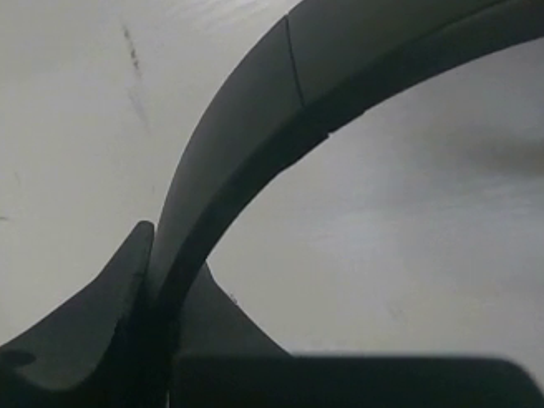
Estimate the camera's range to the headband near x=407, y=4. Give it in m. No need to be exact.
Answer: 0.07
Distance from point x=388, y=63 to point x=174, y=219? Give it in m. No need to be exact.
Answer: 0.04
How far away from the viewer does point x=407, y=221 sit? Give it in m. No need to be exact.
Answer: 0.27
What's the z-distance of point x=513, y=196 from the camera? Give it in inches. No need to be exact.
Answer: 10
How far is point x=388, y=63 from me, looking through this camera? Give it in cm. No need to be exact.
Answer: 7
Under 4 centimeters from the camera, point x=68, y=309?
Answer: No
